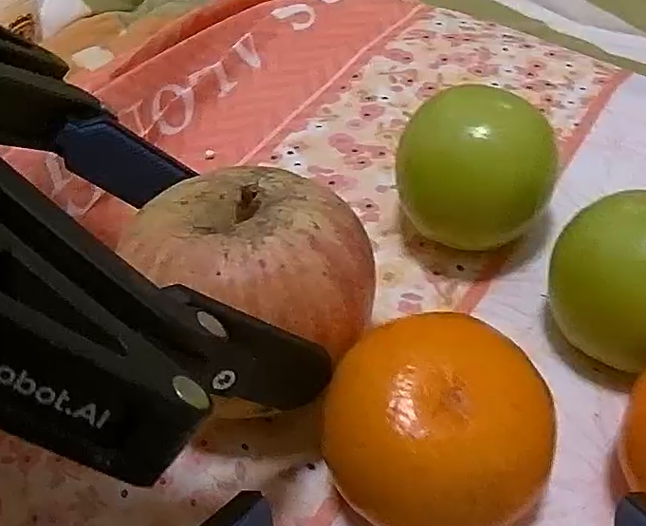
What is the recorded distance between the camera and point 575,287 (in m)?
0.192

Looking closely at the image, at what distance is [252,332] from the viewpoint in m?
0.145

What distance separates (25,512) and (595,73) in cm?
29.5

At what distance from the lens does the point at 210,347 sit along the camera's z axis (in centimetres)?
12.8

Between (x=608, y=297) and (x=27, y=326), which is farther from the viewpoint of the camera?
(x=608, y=297)

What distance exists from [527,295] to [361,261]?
74 millimetres

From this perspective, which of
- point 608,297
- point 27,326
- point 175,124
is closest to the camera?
point 27,326

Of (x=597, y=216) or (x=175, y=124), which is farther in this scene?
(x=175, y=124)

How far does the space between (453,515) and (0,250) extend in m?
0.111

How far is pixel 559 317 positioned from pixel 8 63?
17.8cm

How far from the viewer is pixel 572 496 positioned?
0.178 metres

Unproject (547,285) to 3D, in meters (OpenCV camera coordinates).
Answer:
(0.068, 0.006, 0.207)

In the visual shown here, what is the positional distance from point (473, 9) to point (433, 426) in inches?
25.48

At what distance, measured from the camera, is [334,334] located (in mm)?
173

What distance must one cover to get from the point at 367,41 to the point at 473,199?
0.152 m

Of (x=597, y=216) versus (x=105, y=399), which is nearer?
(x=105, y=399)

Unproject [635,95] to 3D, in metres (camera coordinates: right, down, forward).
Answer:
(0.137, -0.079, 0.291)

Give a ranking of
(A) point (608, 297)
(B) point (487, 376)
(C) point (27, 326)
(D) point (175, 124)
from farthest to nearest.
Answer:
1. (D) point (175, 124)
2. (A) point (608, 297)
3. (B) point (487, 376)
4. (C) point (27, 326)

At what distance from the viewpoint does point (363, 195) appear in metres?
0.265

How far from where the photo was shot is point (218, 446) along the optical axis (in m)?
0.203

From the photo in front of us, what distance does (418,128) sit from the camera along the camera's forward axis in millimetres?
226

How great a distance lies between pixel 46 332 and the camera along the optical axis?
91 millimetres

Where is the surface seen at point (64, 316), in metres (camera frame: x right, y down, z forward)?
(-0.039, 0.007, 0.101)
